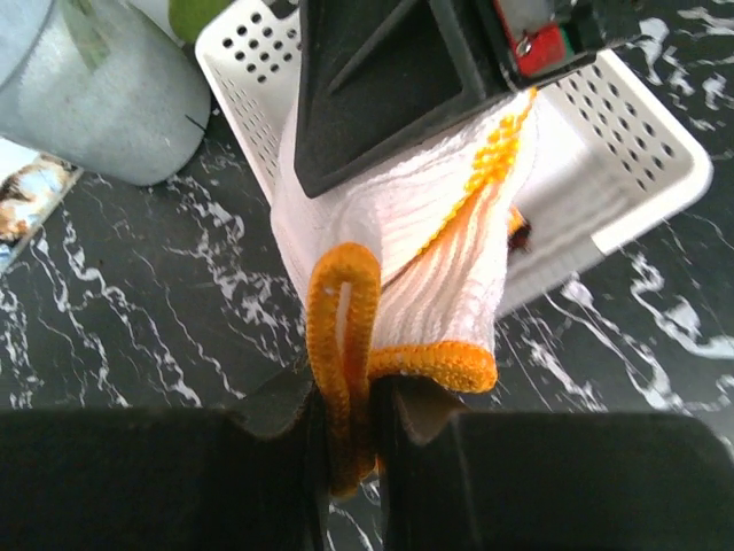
Input: Let me know the depth of the point at column 563, row 293. Report lengths in millimeters.
Output: ~302 millimeters
Input: Camera distance of the point at column 728, row 383 (millimeters)?
Output: ~263 millimeters
Input: How far away does the point at column 729, row 274 sit from the point where this was shot (millimeters)?
Output: ~271 millimeters
Input: Depth check: which is nearer the camera, the point at column 61, row 373 or the point at column 685, row 57?
Output: the point at column 685, row 57
Input: Could you estimate how far the point at column 343, row 457 is from the camera (millimeters)?
Output: ~105 millimeters
Input: Let me know the depth of the point at column 625, row 279. Report lengths in millimeters.
Output: ~290 millimeters
